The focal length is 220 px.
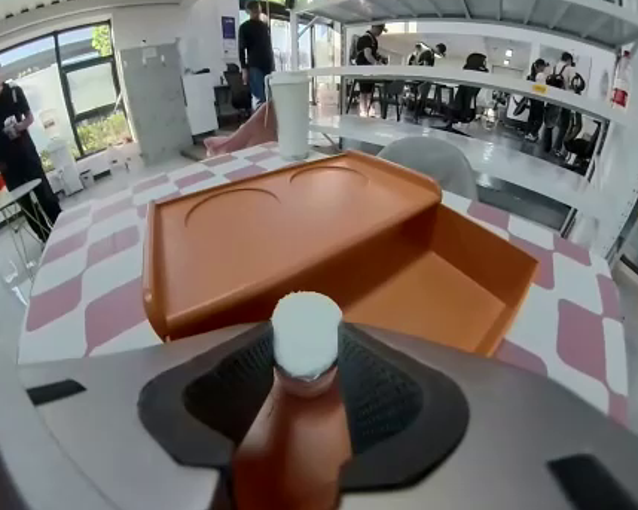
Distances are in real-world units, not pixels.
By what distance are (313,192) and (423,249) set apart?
0.133 meters

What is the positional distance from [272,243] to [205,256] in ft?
0.148

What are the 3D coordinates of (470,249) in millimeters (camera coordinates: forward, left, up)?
(194, -144, 1)

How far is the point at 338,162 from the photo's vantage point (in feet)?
0.848

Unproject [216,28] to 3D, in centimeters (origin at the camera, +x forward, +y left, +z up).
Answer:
(271.4, 196.4, 425.5)

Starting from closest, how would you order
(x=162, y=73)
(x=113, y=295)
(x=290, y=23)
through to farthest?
1. (x=113, y=295)
2. (x=290, y=23)
3. (x=162, y=73)

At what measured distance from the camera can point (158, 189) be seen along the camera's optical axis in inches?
15.10

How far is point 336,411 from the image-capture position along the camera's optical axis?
0.138 metres

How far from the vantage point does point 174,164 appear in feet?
9.368

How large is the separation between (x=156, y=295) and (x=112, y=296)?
157 millimetres

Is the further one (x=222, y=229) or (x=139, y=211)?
(x=139, y=211)

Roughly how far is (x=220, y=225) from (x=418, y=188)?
0.188m

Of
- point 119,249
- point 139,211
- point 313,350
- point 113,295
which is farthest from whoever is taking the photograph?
point 139,211

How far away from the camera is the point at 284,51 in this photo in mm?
4322

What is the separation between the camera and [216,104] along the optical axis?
3275 mm

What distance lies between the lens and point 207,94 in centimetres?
303.6

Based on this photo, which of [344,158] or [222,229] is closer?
[222,229]

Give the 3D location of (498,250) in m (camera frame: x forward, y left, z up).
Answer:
(0.170, -0.157, -0.002)

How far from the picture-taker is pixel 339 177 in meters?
0.227

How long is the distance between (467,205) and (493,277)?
189 mm

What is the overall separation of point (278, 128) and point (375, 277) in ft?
1.295

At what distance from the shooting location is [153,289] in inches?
4.11

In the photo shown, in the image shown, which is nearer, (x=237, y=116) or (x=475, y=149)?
(x=475, y=149)
